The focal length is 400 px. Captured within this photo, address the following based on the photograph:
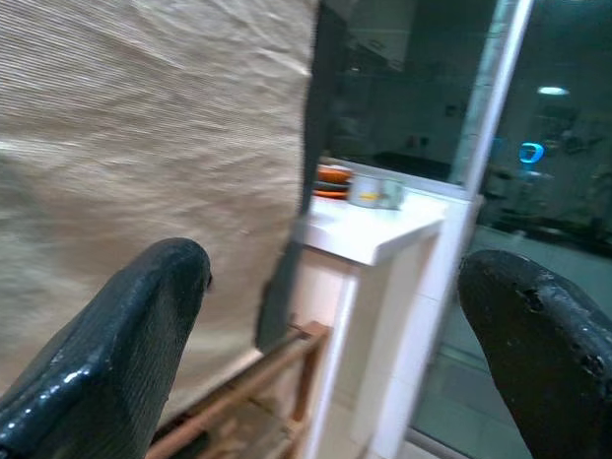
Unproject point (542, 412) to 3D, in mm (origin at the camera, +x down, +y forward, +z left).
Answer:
(33, 73, -43)

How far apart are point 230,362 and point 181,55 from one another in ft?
1.071

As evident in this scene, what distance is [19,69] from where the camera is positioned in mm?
200

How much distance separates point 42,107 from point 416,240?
75.6cm

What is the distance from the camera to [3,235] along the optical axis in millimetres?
216

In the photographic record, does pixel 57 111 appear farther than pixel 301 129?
No

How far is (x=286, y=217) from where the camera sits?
0.439 meters

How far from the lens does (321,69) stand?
1.485ft

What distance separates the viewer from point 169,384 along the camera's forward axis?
0.274 ft

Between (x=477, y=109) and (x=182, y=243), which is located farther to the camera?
(x=477, y=109)

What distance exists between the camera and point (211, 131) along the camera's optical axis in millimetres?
317

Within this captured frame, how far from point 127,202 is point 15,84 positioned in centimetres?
9.3

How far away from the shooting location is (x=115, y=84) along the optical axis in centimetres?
24.1

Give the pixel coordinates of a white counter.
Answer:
(372, 232)

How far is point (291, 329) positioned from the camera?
0.669 metres

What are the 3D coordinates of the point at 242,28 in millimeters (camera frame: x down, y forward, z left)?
(-162, 317, 51)

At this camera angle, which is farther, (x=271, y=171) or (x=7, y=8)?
(x=271, y=171)

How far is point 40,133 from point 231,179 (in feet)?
0.511

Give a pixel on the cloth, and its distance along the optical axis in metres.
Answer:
(135, 119), 0.258 metres
